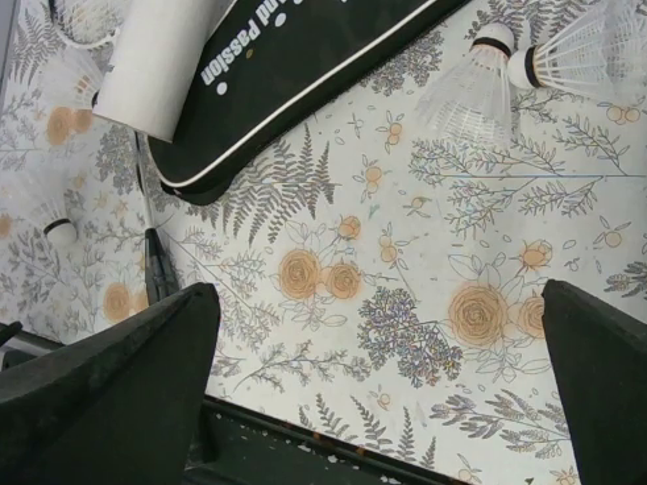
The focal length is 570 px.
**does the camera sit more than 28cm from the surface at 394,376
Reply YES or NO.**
YES

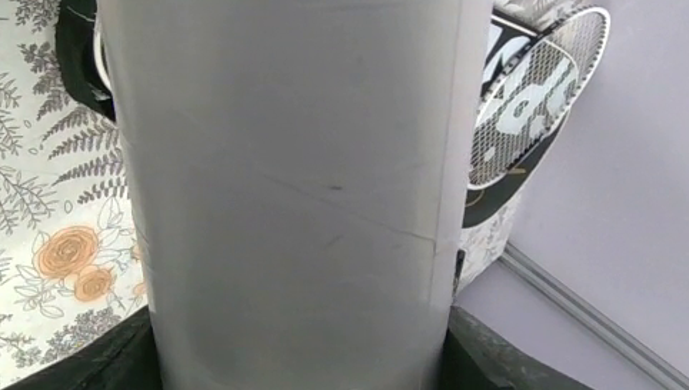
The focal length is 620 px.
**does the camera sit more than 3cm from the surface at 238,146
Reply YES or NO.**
YES

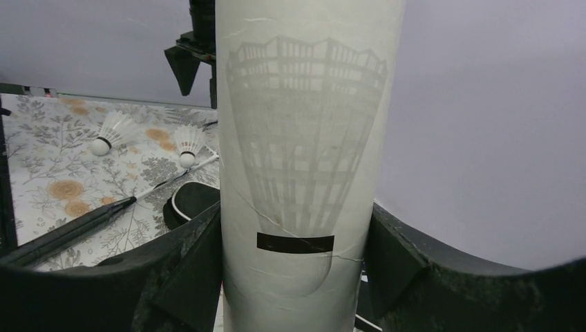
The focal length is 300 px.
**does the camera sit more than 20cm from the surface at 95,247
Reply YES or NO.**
YES

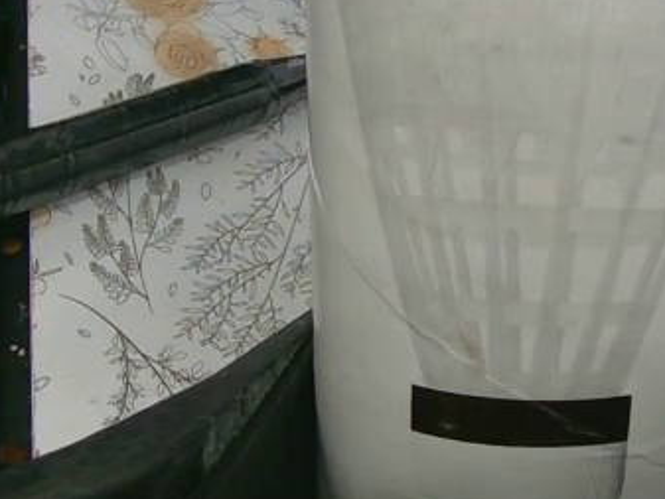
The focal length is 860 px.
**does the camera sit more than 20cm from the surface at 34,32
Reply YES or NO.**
YES

